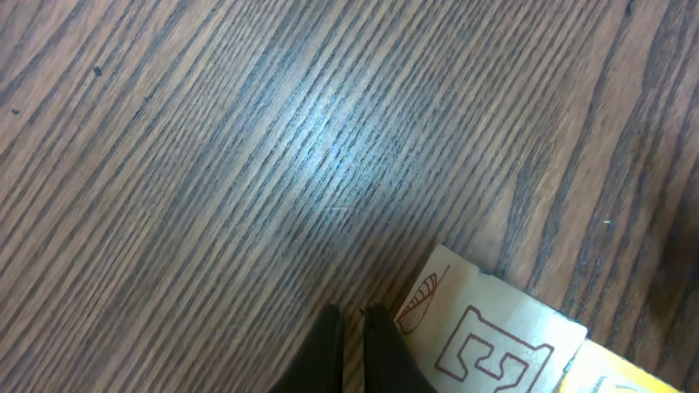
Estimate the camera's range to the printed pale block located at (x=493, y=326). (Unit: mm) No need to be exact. 99
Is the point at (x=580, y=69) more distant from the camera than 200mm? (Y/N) N.
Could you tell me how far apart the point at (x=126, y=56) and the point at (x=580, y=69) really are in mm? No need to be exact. 147
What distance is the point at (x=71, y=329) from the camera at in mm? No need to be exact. 112
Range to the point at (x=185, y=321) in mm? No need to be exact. 111
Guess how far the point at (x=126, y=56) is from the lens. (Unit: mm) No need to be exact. 118
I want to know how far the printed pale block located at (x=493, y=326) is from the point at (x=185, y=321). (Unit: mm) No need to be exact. 93
